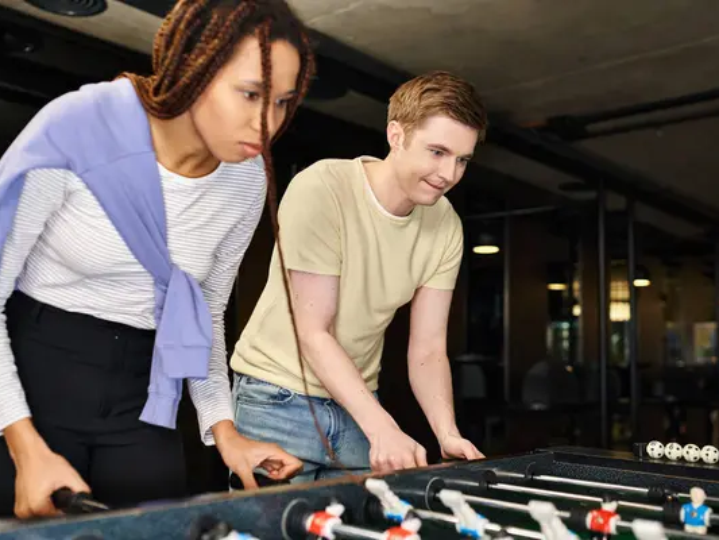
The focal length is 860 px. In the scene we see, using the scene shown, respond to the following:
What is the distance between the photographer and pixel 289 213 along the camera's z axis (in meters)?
1.98

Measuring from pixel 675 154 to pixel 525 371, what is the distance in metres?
1.45

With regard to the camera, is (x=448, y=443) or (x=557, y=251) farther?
(x=557, y=251)

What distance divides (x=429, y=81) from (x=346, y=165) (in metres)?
0.28

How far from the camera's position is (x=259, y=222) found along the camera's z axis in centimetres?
182

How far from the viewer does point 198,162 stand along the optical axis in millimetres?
1617

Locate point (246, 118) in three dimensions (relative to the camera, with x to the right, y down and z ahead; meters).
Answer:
(-0.21, -0.28, 1.60)

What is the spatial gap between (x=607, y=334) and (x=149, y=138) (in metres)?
3.86

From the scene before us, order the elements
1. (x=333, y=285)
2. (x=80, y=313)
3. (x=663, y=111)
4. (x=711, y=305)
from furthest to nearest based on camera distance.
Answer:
(x=711, y=305) → (x=663, y=111) → (x=333, y=285) → (x=80, y=313)

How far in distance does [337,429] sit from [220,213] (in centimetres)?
61

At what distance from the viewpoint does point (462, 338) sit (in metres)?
4.42

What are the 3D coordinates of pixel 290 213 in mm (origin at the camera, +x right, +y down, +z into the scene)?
(-158, -128, 1983)

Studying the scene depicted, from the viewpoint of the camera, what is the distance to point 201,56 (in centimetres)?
157

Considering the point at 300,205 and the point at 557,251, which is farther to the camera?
the point at 557,251

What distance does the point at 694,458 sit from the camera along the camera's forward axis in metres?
1.67

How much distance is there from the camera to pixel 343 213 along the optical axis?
2.01m

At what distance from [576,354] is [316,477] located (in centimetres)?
326

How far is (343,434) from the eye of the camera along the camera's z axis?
199cm

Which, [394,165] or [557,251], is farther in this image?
[557,251]

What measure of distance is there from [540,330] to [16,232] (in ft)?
12.7

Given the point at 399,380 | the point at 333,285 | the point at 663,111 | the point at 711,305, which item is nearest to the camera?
the point at 333,285

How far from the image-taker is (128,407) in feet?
5.24

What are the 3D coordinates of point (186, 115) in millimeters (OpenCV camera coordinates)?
(-317, -284, 1591)
